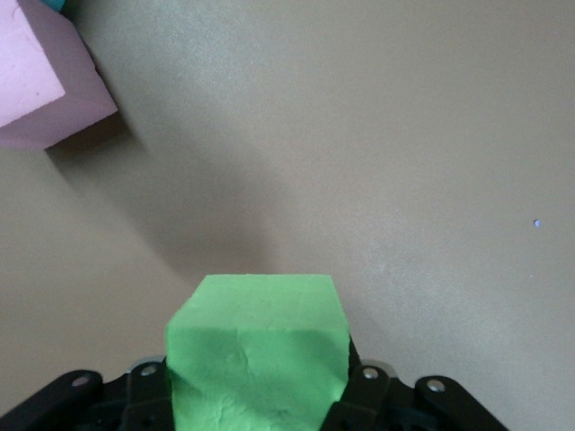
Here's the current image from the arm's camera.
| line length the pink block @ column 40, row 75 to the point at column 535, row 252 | 332 mm |
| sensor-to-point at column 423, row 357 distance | 264 mm |
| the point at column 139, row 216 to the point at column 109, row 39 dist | 119 mm |
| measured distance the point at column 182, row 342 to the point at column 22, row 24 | 181 mm |
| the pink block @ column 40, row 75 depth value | 177 mm |
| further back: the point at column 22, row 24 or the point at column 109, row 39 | The point at column 109, row 39 |
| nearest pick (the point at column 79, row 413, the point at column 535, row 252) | The point at column 79, row 413 |
